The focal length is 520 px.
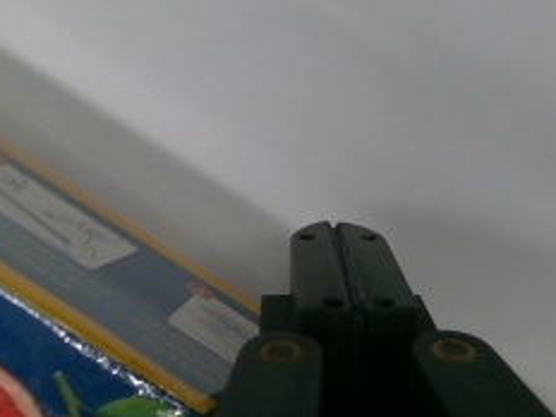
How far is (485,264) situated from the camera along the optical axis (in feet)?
0.511

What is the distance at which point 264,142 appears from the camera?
158 millimetres

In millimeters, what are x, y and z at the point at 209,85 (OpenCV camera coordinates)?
(-20, -37, 158)

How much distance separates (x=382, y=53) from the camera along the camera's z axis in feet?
0.505

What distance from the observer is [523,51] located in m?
0.151

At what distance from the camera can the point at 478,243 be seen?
0.510 ft

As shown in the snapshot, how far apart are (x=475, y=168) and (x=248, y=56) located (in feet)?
0.248

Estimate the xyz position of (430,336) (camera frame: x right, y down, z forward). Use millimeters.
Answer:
(22, 18, 73)

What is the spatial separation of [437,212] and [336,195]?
0.031m

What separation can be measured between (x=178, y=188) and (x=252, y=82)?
0.039m

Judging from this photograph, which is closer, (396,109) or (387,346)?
(387,346)

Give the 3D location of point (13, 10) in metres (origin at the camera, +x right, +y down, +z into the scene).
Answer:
(-0.080, -0.060, 0.160)

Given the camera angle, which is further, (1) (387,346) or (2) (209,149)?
(2) (209,149)

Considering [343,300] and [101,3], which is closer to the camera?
[343,300]

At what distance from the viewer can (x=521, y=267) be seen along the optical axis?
155 mm

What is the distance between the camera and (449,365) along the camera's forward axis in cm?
6.7

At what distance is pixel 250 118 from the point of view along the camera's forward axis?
6.22 inches

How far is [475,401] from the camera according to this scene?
5.9 cm

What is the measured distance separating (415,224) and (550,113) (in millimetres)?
50
